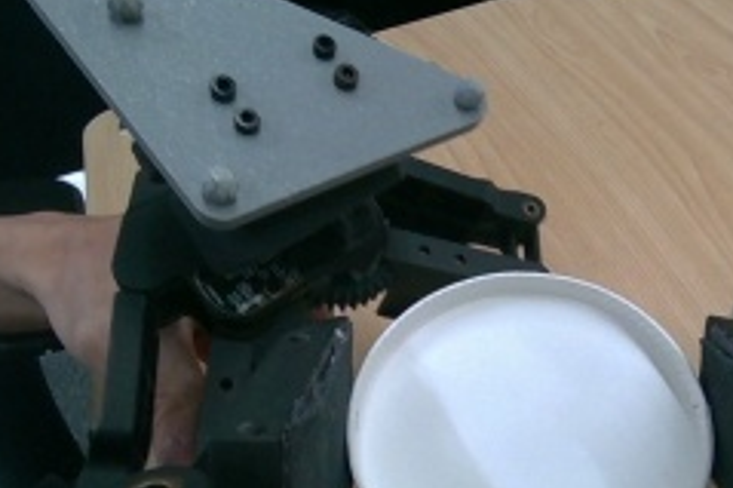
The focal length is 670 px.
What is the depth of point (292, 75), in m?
0.117
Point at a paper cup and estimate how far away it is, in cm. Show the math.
Location: (529, 431)
Edge pixels: (357, 484), (703, 484)
Size in the image = 703 - 357 = 346 px
Actual size: about 4.5 cm
Depth = focal length * actual size / size in the image = 670 * 4.5 / 346 = 8.7 cm
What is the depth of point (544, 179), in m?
0.380
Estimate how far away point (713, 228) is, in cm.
34.3
